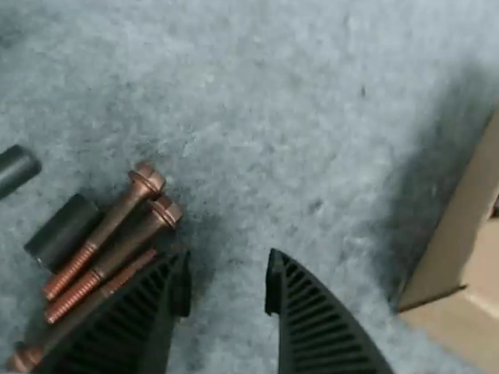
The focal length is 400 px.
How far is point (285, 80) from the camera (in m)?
0.235
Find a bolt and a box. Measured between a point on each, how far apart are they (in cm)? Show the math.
Bolt: at (165, 215), depth ≈ 18.1 cm
Box: at (450, 296), depth ≈ 13.6 cm
Offset across the image ≈ 10.6 cm
Depth offset = 18.1 − 13.6 = 4.5 cm
Total distance = √(offset across the image² + depth offset²) = √(10.6² + 4.5²) = 11.5 cm
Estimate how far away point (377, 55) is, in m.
0.248
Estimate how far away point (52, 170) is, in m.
0.202
